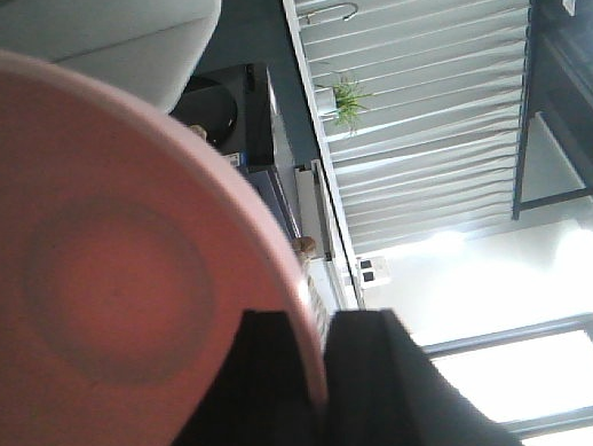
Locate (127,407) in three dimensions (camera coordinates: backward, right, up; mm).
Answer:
(-155, -45, -49)

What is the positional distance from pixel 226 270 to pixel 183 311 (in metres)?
0.02

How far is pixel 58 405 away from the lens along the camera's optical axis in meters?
0.16

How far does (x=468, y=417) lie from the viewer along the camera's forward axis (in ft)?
0.25

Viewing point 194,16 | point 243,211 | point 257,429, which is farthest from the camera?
point 194,16

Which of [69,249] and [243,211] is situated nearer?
[243,211]

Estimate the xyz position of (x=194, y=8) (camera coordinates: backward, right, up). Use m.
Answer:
(-0.997, -0.182, 0.382)

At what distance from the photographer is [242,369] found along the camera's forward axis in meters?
0.09

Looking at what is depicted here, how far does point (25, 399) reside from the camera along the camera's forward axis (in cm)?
15.6

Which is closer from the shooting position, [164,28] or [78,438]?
[78,438]

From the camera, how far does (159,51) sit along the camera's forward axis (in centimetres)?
102.8

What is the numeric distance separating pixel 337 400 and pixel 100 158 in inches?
3.04

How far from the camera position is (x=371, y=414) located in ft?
0.27

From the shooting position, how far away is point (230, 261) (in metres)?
0.14

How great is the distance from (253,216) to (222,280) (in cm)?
4.4

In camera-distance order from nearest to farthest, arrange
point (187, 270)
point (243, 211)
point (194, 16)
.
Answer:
point (243, 211) → point (187, 270) → point (194, 16)

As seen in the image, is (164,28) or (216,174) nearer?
(216,174)

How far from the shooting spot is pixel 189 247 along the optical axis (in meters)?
0.14

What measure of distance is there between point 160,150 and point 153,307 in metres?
0.05

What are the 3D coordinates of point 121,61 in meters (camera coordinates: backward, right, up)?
(-1.019, -0.315, 0.292)

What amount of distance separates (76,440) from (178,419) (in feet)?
0.09

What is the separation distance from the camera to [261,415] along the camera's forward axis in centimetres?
8.0
